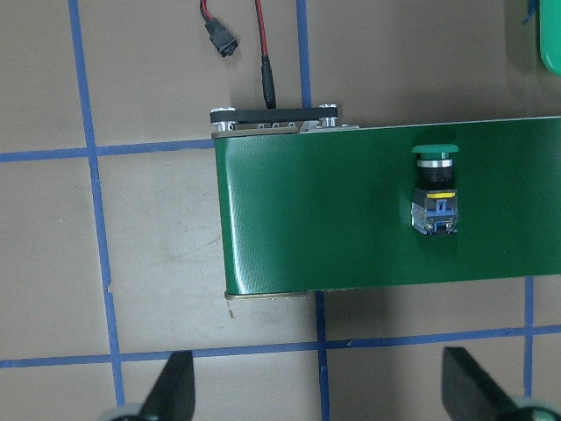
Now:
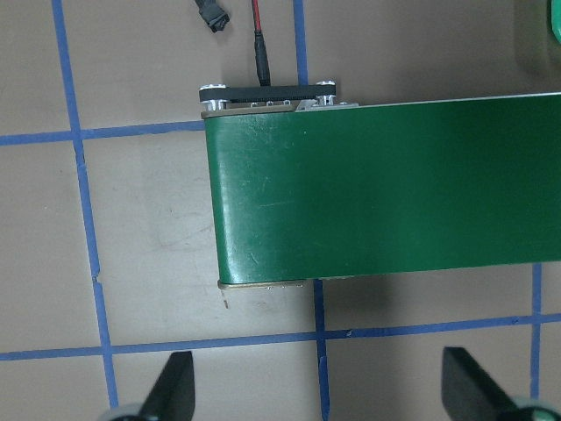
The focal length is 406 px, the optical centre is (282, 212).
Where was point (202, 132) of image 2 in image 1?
[211, 150]
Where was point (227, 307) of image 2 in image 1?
[232, 317]
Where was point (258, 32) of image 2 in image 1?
[264, 57]
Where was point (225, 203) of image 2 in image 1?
[233, 217]
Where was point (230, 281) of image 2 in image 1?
[237, 292]
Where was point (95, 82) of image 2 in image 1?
[110, 102]
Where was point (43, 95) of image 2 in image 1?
[61, 113]
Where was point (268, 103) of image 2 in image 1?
[274, 124]
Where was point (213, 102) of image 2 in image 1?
[223, 123]
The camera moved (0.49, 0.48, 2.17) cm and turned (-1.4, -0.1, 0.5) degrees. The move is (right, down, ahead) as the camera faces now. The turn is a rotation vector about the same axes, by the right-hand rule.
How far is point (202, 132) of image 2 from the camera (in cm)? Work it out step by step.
Same point in image 1: (211, 150)
Lens distortion: small
Corrected for the turn = (211, 150) rotated by (1.4, 0.1, -0.5) degrees = (211, 140)
Disparity in x = 211 − 202 = 9 px, too small to triangulate
Depth by eye ≈ 42.0 cm
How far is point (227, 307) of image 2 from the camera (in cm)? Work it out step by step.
Same point in image 1: (232, 317)
Lens distortion: small
Corrected for the turn = (232, 317) rotated by (1.4, 0.1, -0.5) degrees = (234, 307)
Disparity in x = 234 − 227 = 7 px, too small to triangulate
Depth by eye ≈ 44.8 cm
